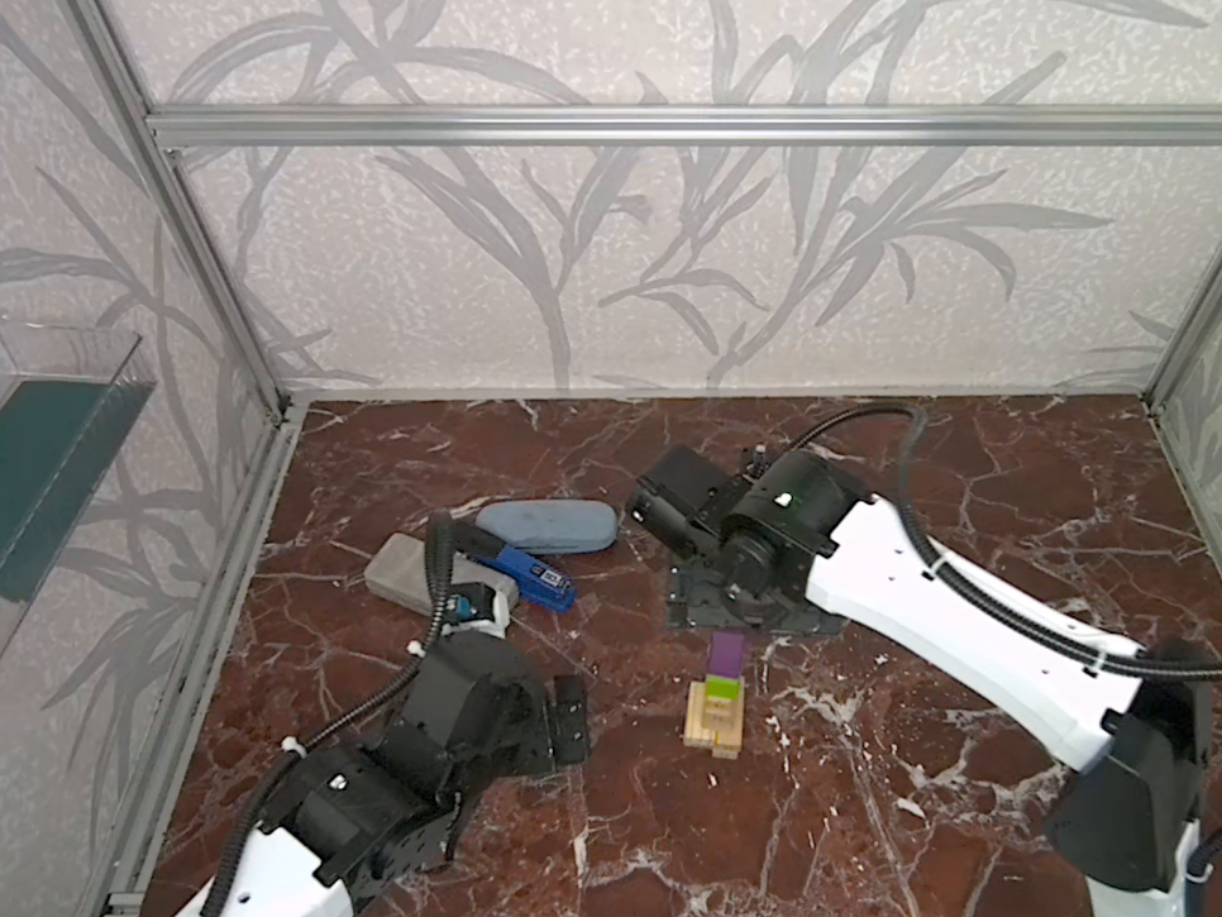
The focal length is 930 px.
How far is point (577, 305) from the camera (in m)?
1.177
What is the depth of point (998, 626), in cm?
50.3
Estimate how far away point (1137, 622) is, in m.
1.026
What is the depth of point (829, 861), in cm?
85.9
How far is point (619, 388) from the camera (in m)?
1.276
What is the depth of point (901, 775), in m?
0.915
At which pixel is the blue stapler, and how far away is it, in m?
(540, 582), 1.011 m
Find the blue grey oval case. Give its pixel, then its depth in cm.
(538, 524), 106.8 cm
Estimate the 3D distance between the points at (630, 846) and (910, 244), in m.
0.744
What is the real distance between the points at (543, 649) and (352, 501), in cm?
32.6
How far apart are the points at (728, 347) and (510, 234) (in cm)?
31.7
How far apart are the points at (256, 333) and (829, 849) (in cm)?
91.8
